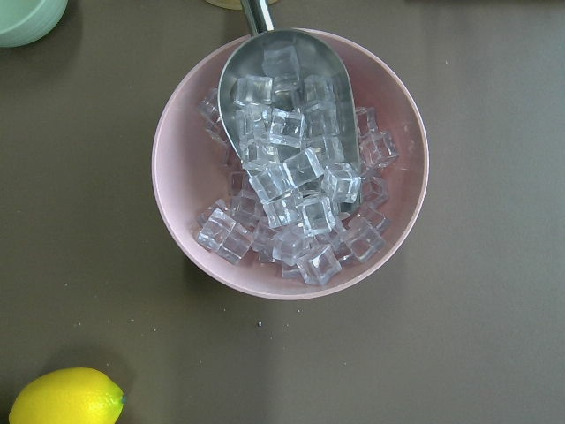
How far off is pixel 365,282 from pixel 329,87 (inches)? approx 7.0 inches
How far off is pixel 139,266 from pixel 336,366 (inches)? approx 8.1 inches
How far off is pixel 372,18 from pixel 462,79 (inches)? approx 4.2 inches
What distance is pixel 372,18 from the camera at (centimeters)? The depth is 40.9 centimeters.
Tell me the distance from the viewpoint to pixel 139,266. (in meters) Roughly 0.391 meters from the viewpoint.
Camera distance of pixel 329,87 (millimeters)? The depth is 302 millimeters.
